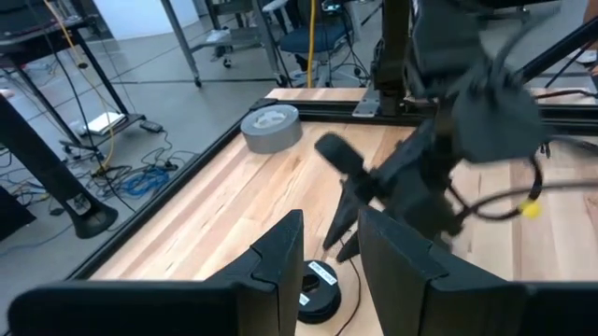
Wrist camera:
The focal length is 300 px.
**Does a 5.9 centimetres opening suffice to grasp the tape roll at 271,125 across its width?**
no

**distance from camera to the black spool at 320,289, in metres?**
0.361 metres

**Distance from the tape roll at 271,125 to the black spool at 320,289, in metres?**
0.430 metres

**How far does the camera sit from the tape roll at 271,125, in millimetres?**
700 millimetres

